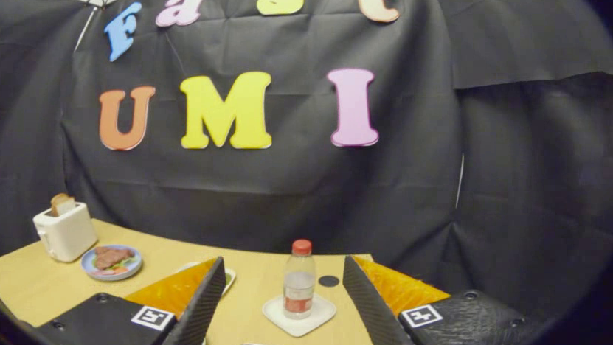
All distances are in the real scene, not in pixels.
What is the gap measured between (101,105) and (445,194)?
1.415 meters

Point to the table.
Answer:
(33, 286)

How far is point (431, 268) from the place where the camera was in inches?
31.76

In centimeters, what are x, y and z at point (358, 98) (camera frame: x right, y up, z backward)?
(16.7, 26.2, -69.7)

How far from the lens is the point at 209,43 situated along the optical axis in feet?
2.074

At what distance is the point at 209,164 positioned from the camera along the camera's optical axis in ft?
2.429

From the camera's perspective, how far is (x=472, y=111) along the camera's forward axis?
64.2 centimetres

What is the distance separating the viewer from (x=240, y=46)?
642 millimetres

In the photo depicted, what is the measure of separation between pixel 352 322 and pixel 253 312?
21.0 centimetres

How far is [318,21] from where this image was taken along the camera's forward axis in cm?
62.8

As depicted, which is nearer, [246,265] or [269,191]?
[246,265]

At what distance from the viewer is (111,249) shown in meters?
0.491

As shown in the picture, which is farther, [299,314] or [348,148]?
[348,148]

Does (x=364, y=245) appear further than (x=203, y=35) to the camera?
Yes

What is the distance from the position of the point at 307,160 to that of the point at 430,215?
514mm

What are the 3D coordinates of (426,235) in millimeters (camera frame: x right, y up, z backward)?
(454, -281, -792)

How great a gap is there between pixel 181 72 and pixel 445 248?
1.227 m

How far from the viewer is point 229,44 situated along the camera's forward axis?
63.8cm
